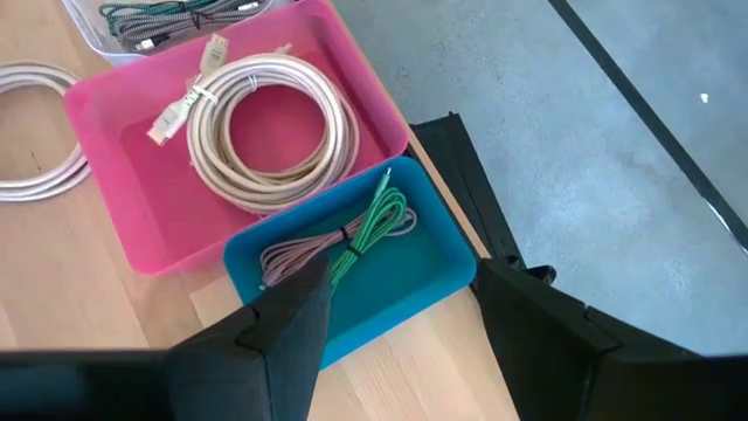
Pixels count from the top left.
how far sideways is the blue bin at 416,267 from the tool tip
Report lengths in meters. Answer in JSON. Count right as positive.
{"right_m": 0.033}
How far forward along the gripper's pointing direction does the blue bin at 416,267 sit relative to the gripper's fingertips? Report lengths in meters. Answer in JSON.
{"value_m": 0.241}
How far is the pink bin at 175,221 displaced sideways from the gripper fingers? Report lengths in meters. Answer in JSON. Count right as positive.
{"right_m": -0.205}
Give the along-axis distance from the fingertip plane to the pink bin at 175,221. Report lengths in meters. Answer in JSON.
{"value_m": 0.247}
